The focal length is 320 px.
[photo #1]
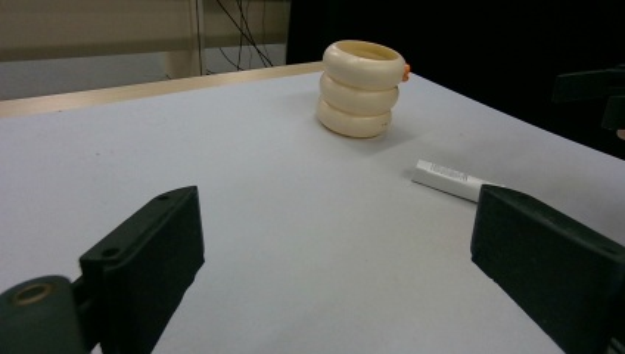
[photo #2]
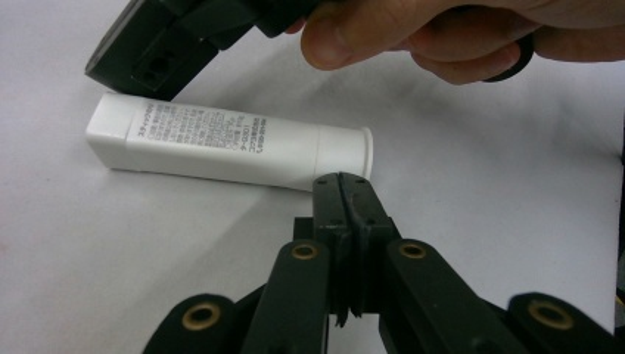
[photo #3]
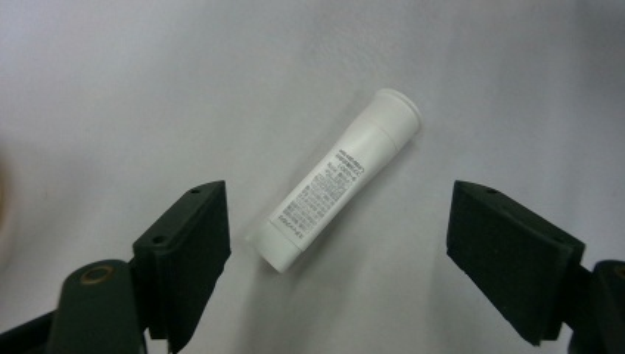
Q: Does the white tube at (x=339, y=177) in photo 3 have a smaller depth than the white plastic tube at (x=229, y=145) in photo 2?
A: No.
